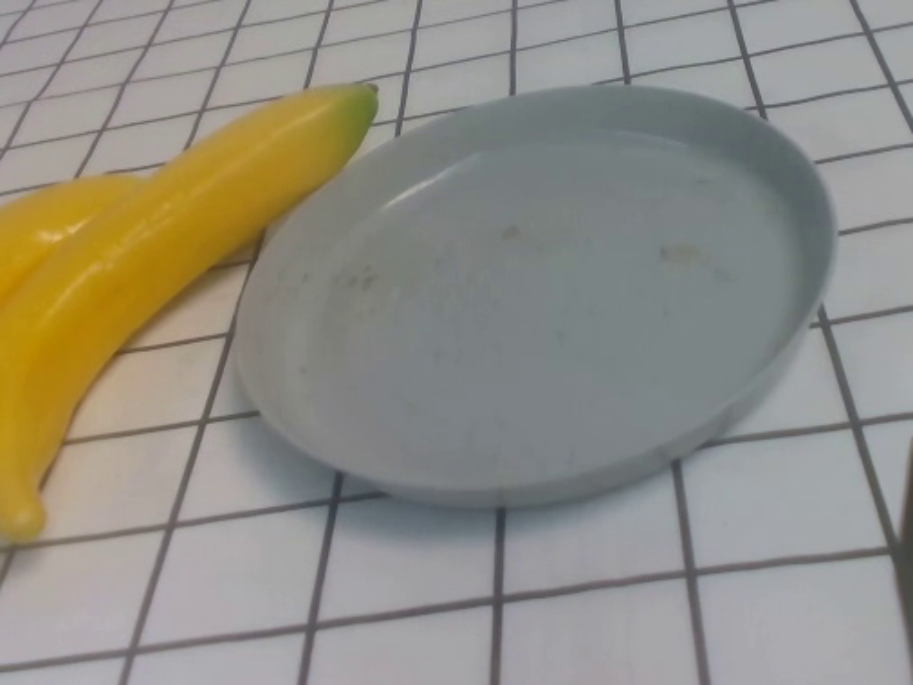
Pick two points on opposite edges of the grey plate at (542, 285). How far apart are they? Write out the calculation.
Physical span ≈ 17.8 cm
Opposite edges: (254, 403), (825, 192)
Span in pixels = √((825 − 254)² + (403 − 192)²) = 609 px
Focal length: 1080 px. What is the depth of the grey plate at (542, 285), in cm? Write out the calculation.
Distance from the camera = focal length × physical span / span in pixels = 1080 × 17.8 / 609 = 31.6 cm
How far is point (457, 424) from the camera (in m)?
0.30
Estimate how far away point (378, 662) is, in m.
0.26
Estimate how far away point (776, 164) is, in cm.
35.0
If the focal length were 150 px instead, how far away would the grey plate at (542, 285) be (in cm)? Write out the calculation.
Distance from the camera = focal length × physical span / span in pixels = 150 × 17.8 / 609 = 4.4 cm
